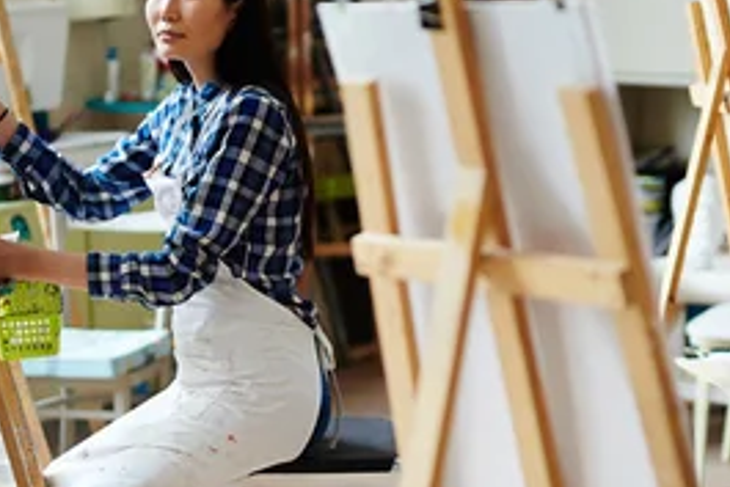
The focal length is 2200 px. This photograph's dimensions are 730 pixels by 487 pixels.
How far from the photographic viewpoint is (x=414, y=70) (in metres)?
2.29

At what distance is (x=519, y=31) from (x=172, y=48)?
1.40 m

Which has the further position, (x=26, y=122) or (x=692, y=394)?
(x=692, y=394)

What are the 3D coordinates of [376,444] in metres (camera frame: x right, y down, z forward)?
(0.02, 0.33, 3.56)

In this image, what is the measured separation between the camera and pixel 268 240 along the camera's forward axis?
3363 mm

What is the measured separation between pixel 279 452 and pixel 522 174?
4.56 feet

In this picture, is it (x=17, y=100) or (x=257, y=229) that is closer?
(x=257, y=229)

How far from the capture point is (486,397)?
233 centimetres

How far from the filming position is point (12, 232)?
542 centimetres

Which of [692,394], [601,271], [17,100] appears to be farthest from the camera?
[692,394]

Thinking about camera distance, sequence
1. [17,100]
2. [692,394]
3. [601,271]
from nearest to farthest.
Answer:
[601,271], [17,100], [692,394]

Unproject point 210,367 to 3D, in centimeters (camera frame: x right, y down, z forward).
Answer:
(-24, 19, 344)

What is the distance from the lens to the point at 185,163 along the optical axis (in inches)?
134

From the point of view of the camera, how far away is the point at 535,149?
214 centimetres

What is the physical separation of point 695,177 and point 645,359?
184 centimetres

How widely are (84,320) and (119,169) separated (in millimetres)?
1960

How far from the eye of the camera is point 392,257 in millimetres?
2286

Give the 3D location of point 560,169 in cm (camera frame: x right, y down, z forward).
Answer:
(19, -7, 212)

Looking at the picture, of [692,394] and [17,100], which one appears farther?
[692,394]

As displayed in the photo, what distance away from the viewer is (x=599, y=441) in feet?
7.17

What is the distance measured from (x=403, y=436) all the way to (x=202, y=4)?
4.07 ft

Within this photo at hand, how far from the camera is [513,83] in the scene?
2141 millimetres

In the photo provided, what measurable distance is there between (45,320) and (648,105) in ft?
12.7
